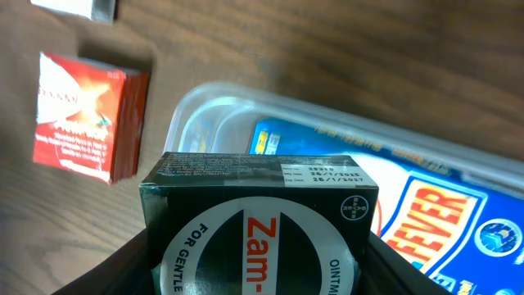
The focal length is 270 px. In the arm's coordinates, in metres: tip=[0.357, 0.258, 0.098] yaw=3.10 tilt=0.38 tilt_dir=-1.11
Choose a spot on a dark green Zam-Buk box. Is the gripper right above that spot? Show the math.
Dark green Zam-Buk box: at (259, 218)
Spot straight below the gripper: (259, 243)
Offset right in the image: about 0.004 m
Offset up in the image: about 0.018 m
Image right, in the arm's axes = (cos(yaw), sin(yaw)) = (cos(3.10), sin(3.10)) = (-0.999, 0.042)
Image up, in the arm's axes = (-sin(yaw), cos(yaw)) = (-0.042, -0.999)
Move = offset right * image right + offset up * image up = 0.004 * (-0.999, 0.042) + 0.018 * (-0.042, -0.999) = (-0.005, -0.018) m
Goal = tip + move = (0.357, 0.258) + (-0.005, -0.018) = (0.352, 0.240) m
Length of the move = sqrt((-0.005)^2 + (-0.018)^2) = 0.019 m
Lined up (within 0.02 m)? 0.019 < 0.02, so yes
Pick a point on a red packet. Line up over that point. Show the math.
Red packet: at (92, 93)
Spot straight below the gripper: (259, 243)
Offset right in the image: about -0.135 m
Offset up in the image: about 0.062 m
Image right, in the arm's axes = (cos(yaw), sin(yaw)) = (cos(3.10), sin(3.10)) = (-0.999, 0.042)
Image up, in the arm's axes = (-sin(yaw), cos(yaw)) = (-0.042, -0.999)
Move = offset right * image right + offset up * image up = -0.135 * (-0.999, 0.042) + 0.062 * (-0.042, -0.999) = (0.132, -0.068) m
Goal = tip + move = (0.357, 0.258) + (0.132, -0.068) = (0.489, 0.190) m
Length of the move = sqrt(0.132^2 + (-0.068)^2) = 0.148 m
Already lined up (within 0.02 m)? 0.148 >= 0.02, so no
